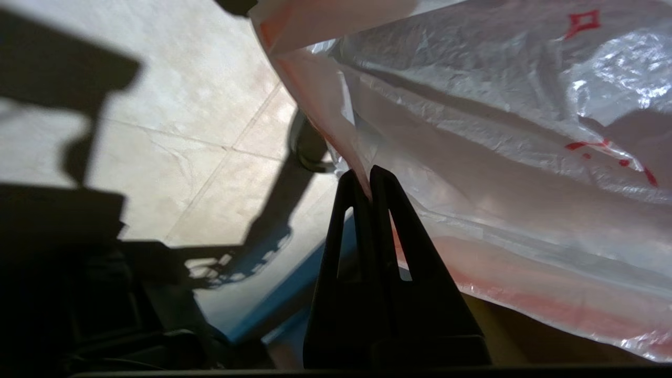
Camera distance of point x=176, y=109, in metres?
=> 0.42 m
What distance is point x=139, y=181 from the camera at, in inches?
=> 19 in
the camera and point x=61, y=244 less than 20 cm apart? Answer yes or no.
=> No
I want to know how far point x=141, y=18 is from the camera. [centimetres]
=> 32 cm
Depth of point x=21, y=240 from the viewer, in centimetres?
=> 45 cm
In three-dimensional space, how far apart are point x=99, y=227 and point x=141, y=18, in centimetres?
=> 33 cm
